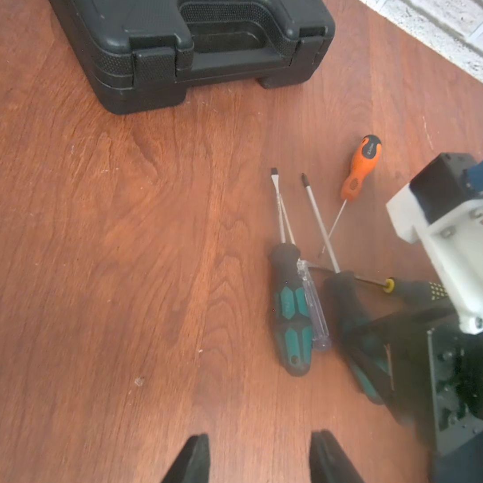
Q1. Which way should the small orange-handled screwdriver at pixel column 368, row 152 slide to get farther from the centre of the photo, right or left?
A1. right

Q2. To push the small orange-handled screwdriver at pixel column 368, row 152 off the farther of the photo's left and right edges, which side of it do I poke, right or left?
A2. right

